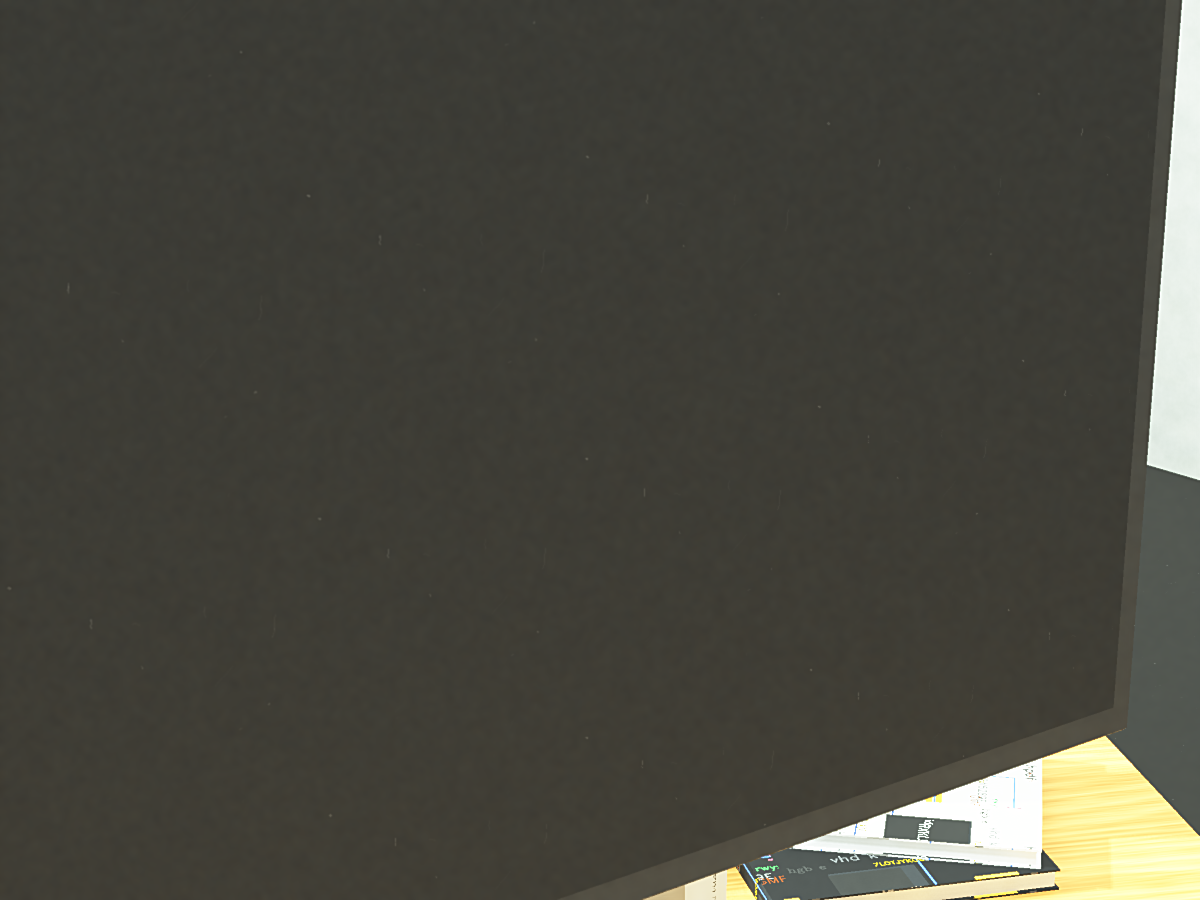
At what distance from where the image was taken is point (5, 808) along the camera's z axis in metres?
0.65

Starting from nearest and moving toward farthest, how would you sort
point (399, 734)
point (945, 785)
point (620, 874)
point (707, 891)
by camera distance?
point (399, 734), point (620, 874), point (945, 785), point (707, 891)

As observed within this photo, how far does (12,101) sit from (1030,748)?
0.47 m

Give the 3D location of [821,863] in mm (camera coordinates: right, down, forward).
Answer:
(100, 187, 1098)

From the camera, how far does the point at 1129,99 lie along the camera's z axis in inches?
33.15

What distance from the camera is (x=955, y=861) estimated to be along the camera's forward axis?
110.0 centimetres

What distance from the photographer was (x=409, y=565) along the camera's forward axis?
0.71m

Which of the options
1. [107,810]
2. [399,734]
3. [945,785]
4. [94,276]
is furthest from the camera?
[945,785]

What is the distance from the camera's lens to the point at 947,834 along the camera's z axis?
3.626 feet

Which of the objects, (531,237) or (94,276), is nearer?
(94,276)

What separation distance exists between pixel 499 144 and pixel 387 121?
1.51 inches

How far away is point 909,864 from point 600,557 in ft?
1.32

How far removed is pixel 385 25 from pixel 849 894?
54.1cm

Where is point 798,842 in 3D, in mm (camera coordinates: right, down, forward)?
(69, 135, 840)

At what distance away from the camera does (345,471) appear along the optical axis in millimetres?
690

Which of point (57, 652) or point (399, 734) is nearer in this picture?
point (57, 652)

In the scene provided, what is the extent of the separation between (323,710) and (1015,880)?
0.48m

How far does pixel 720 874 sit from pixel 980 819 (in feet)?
0.60

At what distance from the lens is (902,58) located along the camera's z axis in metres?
0.78

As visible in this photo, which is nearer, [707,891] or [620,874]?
[620,874]

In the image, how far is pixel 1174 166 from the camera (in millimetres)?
4314

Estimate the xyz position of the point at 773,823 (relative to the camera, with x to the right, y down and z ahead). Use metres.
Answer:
(0.059, 0.127, 0.830)

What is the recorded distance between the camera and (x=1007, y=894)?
42.94 inches
